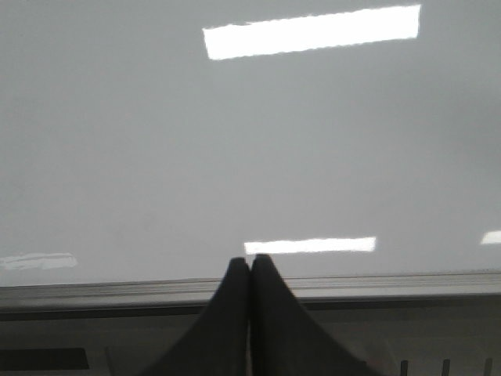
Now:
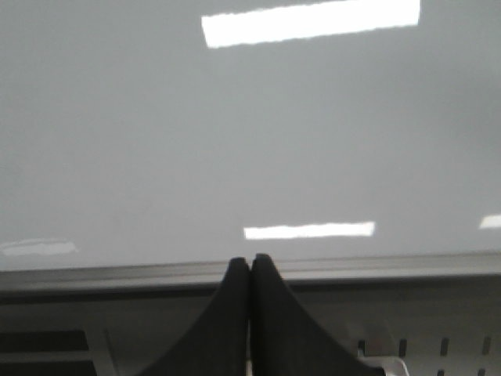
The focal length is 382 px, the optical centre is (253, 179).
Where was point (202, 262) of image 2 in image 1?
[203, 277]
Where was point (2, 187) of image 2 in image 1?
[5, 202]
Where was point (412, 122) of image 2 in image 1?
[414, 136]
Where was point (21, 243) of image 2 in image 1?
[23, 258]
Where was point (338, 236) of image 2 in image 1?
[340, 251]
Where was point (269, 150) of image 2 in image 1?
[270, 165]
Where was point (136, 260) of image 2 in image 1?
[138, 276]
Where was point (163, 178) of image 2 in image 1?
[165, 193]
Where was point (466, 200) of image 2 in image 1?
[469, 215]
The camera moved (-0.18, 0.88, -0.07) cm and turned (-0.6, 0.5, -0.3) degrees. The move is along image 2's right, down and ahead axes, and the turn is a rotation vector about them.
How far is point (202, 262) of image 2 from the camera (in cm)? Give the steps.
Match in image 1: (203, 277)
Lens distortion: small
With the camera's turn undone = (203, 277) rotated by (0.6, -0.5, 0.3) degrees = (199, 273)
Disparity in y = 273 - 262 = 11 px
Pixels from centre = 273 - 179 = 94 px
Depth = (focal length × move down - pixels from centre × move ahead) / disparity = (382 × 0.88 - 94 × (-0.07)) / 11 = (336.16 - (-6.58)) / 11 = 342.74 / 11 = 31.2 cm
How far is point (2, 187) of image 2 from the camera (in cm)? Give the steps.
Match in image 1: (5, 202)
Lens distortion: small
With the camera's turn undone = (5, 202) rotated by (0.6, -0.5, 0.3) degrees = (0, 197)
Disparity in y = 197 - 187 = 10 px
Pixels from centre = 197 - 179 = 18 px
Depth = (focal length × move down - pixels from centre × move ahead) / disparity = (382 × 0.88 - 18 × (-0.07)) / 10 = (336.16 - (-1.26)) / 10 = 337.42 / 10 = 33.7 cm
